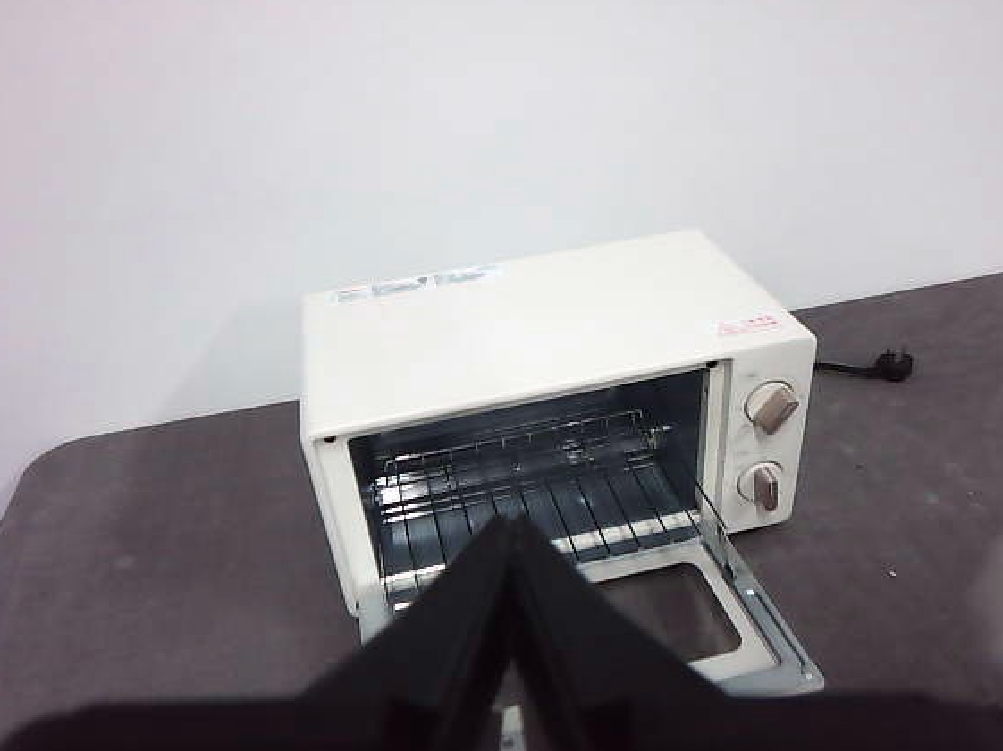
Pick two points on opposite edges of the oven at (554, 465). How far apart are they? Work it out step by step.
Real span ≈ 36.8 cm
Endpoints: (308, 471), (800, 460)
Apparent span = √((800 − 308)² + (471 − 460)²) = 492 px
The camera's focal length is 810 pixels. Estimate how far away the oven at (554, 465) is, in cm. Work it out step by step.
Distance from the camera = focal length × real span ÷ apparent span = 810 × 36.8 ÷ 492 = 60.6 cm
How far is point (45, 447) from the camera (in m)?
0.907
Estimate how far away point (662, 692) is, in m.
0.078
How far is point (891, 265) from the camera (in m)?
1.005
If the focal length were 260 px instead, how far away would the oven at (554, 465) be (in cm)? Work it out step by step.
Distance from the camera = focal length × real span ÷ apparent span = 260 × 36.8 ÷ 492 = 19.4 cm
